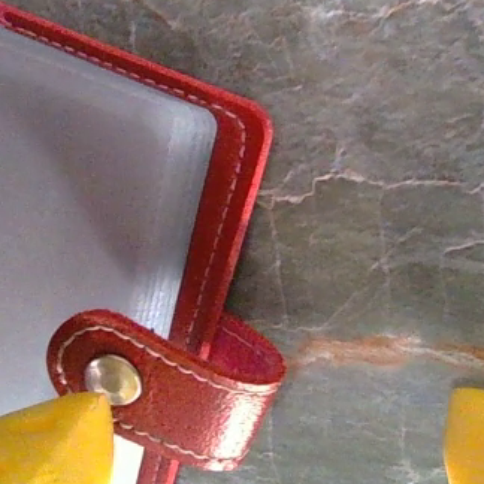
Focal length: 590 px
### In the wrist cam, what up/down offset separates the end effector's pointing axis from the wallet? In centimeters, please. A rough figure will do. Reply in plain English.
Relative to where the jaws point in the wrist view, the wallet is 3 centimetres up.

